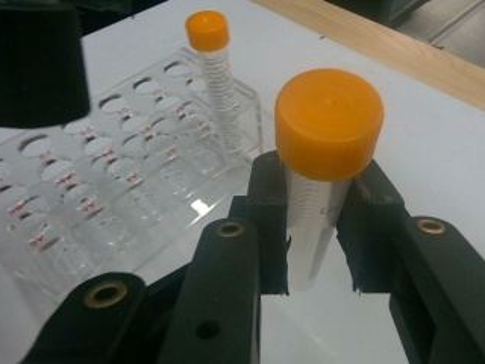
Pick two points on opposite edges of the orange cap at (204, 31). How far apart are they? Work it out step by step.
Actual size ≈ 2.0 cm
Edge pixels: (187, 31), (228, 31)
Apparent size = 228 - 187 = 41 px
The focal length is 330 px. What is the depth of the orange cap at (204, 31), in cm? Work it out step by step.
Distance from the camera = focal length · actual size / apparent size = 330 · 2.0 / 41 = 16.1 cm
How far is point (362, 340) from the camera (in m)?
0.187
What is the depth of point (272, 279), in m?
0.078
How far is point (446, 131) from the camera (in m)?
0.287
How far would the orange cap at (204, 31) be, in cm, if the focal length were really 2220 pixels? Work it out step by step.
Distance from the camera = focal length · actual size / apparent size = 2220 · 2.0 / 41 = 108.3 cm
